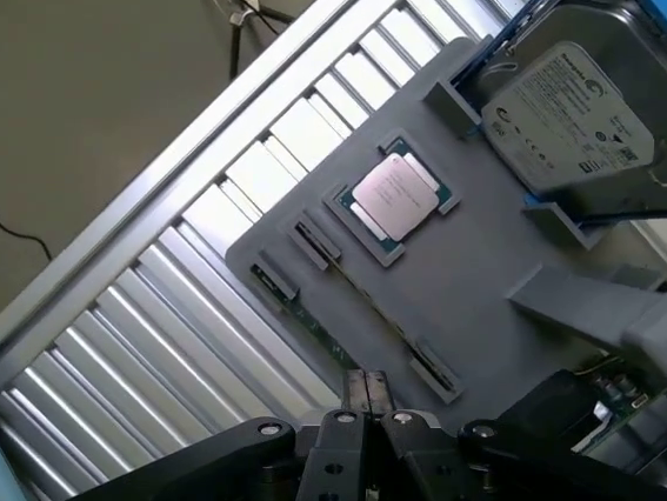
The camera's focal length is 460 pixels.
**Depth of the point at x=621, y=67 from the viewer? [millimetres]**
It's 161 mm away.

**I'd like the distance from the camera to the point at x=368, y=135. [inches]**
The point at x=368, y=135 sits about 11 in away.

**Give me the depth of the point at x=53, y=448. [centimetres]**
I'd say 31 cm.

